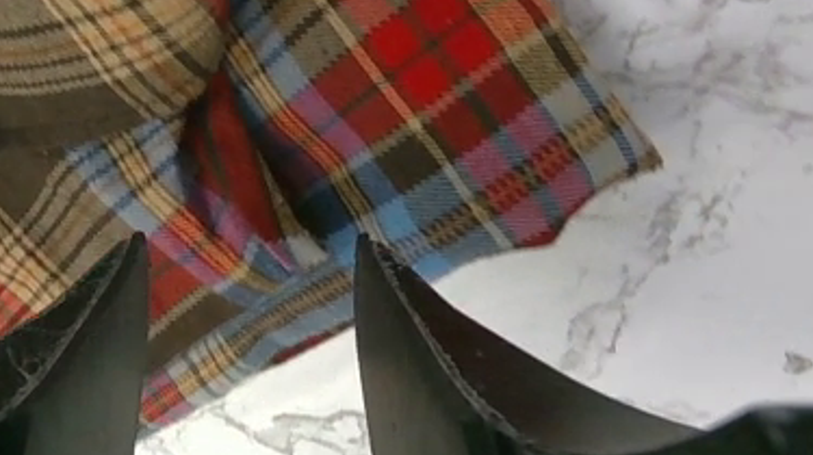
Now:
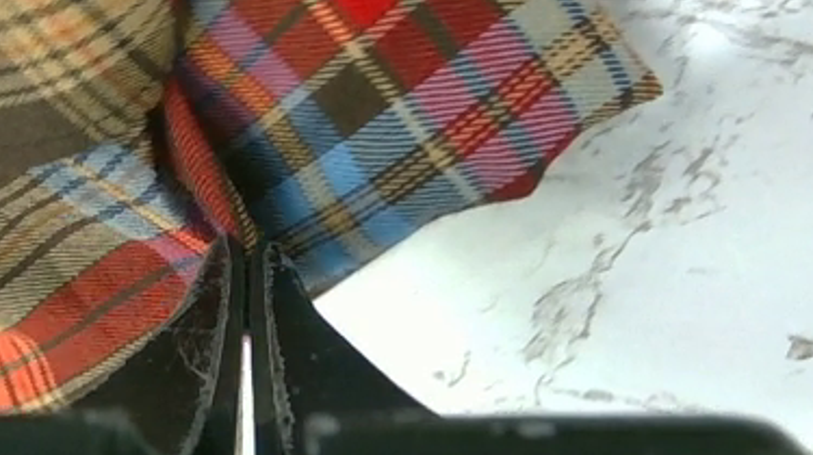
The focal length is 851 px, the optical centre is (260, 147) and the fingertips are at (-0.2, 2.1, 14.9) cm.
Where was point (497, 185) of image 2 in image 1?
[525, 236]
